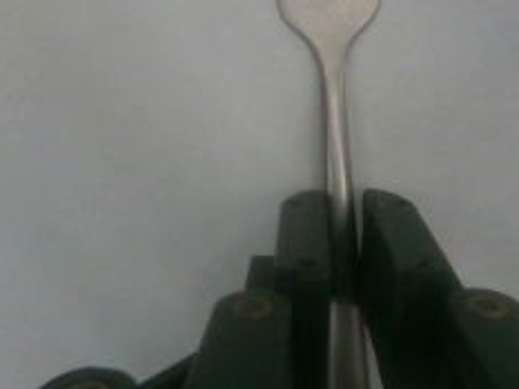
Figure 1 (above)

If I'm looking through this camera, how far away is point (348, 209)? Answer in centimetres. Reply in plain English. About 9.1 cm from the camera.
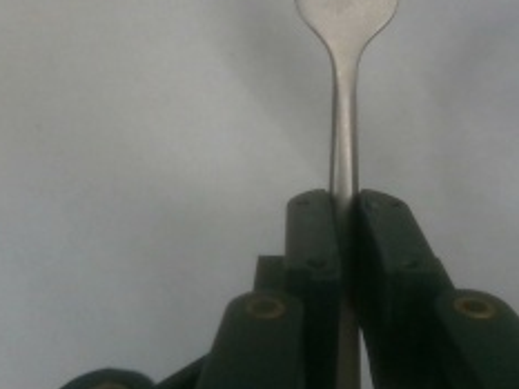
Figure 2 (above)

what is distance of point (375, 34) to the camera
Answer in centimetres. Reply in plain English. Estimated at 8.4 cm.
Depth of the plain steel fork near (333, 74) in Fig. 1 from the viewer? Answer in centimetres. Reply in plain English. 10.5 cm.
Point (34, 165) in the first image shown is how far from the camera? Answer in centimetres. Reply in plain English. Point (34, 165) in the first image shown sits about 11.4 cm away.
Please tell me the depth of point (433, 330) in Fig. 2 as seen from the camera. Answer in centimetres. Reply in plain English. The depth is 6.8 cm.
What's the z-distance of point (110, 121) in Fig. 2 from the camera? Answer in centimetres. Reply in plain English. Estimated at 16.0 cm.
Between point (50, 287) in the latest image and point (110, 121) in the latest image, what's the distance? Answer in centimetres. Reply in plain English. It comes to 5.6 cm.
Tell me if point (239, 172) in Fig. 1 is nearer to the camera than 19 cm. Yes.
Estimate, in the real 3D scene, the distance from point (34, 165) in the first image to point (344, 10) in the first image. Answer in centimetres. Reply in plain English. That's roughly 7.8 cm.
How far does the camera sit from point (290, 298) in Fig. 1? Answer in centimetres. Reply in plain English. 7.1 cm.
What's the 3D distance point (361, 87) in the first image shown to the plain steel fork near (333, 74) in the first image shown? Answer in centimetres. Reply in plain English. 0.7 cm
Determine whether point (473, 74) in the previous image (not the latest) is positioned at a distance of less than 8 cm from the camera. No.
